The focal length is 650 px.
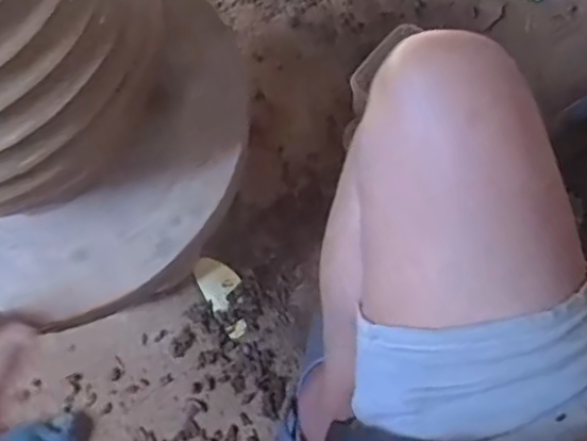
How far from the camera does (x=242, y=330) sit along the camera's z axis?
82.3 centimetres

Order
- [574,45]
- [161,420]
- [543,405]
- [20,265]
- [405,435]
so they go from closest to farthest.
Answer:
[543,405], [405,435], [20,265], [161,420], [574,45]

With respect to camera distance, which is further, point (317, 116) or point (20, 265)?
point (317, 116)

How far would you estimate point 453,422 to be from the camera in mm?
477

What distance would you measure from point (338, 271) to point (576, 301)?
0.193 metres

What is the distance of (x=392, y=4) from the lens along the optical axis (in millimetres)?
968

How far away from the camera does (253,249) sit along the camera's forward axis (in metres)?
0.859

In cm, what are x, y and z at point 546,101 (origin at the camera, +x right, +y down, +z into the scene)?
(37.0, -17.4, 93.0)

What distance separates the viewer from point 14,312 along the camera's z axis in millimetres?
573

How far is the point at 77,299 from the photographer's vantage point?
1.889 feet

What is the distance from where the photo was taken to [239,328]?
32.42 inches

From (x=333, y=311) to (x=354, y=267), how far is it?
7.1 cm

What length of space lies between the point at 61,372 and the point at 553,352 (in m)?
0.599

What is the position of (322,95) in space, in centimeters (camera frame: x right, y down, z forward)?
(4.3, -18.1, 93.2)

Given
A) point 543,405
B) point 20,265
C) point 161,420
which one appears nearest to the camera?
point 543,405

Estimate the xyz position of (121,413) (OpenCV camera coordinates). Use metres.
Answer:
(-0.205, 0.231, 0.800)

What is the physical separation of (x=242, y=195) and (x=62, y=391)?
329 millimetres

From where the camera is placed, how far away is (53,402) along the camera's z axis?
0.809 meters

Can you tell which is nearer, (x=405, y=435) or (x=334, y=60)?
(x=405, y=435)

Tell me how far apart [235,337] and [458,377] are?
40.1 centimetres

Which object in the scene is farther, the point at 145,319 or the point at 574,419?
the point at 145,319

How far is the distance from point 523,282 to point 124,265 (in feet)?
1.099

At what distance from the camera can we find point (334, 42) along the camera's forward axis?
0.939m
